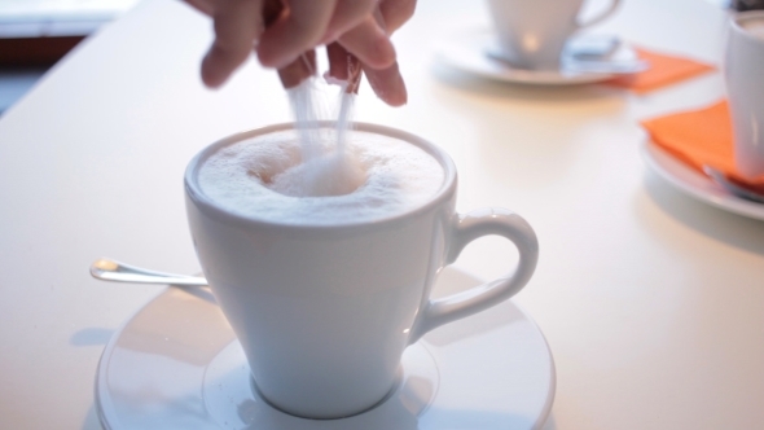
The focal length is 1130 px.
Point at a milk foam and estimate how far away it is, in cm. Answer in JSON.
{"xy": [321, 198], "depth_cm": 39.1}
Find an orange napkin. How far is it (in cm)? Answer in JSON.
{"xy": [661, 71], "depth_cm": 73.4}
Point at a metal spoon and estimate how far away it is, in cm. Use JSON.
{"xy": [140, 275], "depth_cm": 46.2}
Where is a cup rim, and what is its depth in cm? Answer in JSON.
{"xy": [308, 227], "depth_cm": 36.9}
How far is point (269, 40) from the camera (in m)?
0.368
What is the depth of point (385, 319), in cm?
39.7
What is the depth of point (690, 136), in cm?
59.8
